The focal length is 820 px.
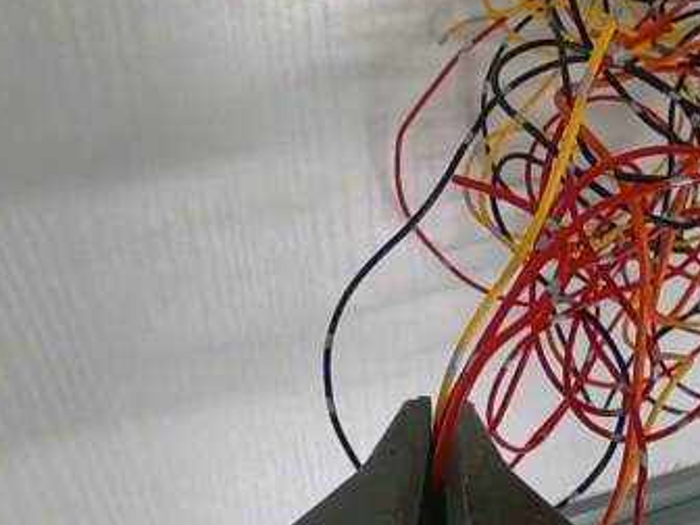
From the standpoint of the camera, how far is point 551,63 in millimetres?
218

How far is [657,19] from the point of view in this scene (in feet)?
0.67

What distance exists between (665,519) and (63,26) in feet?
0.87

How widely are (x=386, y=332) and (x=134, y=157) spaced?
85mm

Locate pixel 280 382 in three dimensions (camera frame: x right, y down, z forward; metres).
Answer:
(-0.021, 0.036, 0.238)

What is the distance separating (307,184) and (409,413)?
101mm

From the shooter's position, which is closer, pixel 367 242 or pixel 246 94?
pixel 246 94

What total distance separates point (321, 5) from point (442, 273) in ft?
0.27

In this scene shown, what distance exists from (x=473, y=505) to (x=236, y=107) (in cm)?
14.3

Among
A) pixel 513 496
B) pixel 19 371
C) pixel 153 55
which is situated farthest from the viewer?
pixel 19 371

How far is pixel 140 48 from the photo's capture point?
19.8 centimetres

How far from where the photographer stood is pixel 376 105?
215mm

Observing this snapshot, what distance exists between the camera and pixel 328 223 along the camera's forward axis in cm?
22.4

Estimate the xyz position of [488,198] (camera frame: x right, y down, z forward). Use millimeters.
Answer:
(38, -18, 230)

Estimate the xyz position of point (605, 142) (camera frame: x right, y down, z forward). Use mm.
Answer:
(73, -35, 232)

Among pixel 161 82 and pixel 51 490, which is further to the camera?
pixel 51 490

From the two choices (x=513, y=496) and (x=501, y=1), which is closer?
(x=513, y=496)

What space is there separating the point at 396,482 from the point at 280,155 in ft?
0.43

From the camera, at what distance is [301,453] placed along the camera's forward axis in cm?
24.9

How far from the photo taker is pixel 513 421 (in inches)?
10.36

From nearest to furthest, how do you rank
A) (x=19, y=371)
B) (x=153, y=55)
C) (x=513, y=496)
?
(x=513, y=496)
(x=153, y=55)
(x=19, y=371)

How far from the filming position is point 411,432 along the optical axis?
0.389 ft

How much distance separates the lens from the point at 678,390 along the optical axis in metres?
0.28
